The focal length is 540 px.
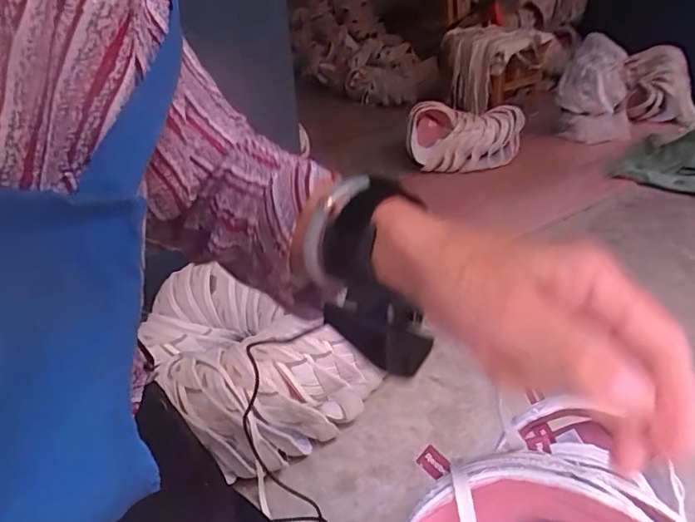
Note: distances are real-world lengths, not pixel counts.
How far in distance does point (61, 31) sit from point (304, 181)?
0.14 meters

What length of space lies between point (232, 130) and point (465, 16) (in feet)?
6.99

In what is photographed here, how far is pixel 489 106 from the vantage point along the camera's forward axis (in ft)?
6.89

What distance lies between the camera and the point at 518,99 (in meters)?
2.50

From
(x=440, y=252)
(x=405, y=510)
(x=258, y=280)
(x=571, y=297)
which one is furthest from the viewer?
(x=405, y=510)

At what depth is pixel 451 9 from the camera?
2.13 metres

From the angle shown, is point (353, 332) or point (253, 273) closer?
point (353, 332)

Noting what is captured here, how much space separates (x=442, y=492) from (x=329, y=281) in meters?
0.13

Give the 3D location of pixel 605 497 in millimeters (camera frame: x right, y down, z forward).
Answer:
(119, 109, 248)

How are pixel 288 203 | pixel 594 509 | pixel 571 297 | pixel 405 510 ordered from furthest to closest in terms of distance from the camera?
pixel 405 510 → pixel 288 203 → pixel 594 509 → pixel 571 297

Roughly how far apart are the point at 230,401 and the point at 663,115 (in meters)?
2.09

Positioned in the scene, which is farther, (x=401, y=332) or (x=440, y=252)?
(x=401, y=332)

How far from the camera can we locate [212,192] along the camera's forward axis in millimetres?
343

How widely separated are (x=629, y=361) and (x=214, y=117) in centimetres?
25.5

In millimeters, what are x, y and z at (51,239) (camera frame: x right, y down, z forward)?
(-106, -8, 192)

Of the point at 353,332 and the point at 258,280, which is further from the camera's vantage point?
the point at 258,280

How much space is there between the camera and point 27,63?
0.20m

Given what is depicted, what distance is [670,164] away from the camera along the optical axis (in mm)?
1636

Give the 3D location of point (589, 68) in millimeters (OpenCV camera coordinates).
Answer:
(799, -635, 1768)

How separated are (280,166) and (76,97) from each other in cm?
12.4

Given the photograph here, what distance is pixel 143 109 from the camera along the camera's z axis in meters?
0.24

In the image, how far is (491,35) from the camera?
210.5cm

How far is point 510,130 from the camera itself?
68.88 inches
